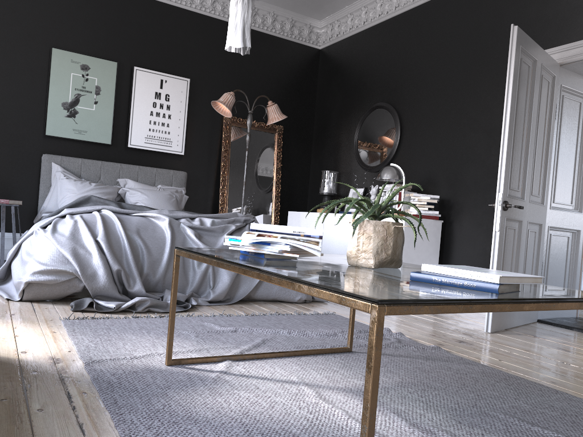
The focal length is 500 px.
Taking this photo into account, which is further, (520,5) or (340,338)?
(520,5)

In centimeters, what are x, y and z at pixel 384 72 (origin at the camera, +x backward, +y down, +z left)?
(-670, -207, -123)

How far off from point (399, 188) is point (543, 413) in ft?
3.77

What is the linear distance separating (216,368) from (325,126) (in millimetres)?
5925

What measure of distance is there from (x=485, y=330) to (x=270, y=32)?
18.2 ft

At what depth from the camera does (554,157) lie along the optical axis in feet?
15.4

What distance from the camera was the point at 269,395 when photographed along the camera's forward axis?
207cm

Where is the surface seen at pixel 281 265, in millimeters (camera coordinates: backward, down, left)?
(-1816, 133, 36)

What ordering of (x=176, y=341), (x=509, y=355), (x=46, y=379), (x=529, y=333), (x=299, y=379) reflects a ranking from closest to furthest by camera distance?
(x=46, y=379)
(x=299, y=379)
(x=176, y=341)
(x=509, y=355)
(x=529, y=333)

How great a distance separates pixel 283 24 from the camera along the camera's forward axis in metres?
7.66

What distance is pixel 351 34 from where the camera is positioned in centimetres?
734

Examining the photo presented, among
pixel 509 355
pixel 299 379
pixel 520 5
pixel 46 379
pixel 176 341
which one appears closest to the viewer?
pixel 46 379

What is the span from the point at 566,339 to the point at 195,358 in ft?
9.71

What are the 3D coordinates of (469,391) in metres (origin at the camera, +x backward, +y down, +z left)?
(-2.35, 0.76, -0.83)

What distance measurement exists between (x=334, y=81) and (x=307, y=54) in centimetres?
70

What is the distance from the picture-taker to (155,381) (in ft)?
6.99

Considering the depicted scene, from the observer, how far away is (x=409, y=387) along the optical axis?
2.33 m

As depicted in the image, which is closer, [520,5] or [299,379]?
[299,379]

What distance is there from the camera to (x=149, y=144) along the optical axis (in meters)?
6.72

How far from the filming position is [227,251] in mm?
2338

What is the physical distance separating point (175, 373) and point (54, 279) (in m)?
1.79

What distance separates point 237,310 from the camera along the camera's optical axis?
3.97 metres

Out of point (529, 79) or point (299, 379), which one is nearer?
point (299, 379)
